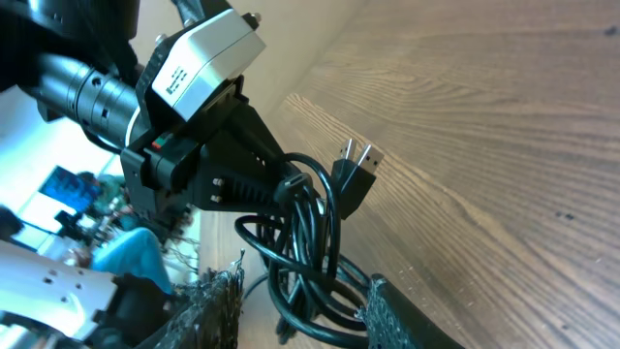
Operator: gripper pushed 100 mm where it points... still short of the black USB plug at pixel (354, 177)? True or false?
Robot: False
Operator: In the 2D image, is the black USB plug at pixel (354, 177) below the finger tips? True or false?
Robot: False
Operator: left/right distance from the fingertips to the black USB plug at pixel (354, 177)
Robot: Right 2.4 cm
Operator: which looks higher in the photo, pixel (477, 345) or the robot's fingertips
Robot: The robot's fingertips
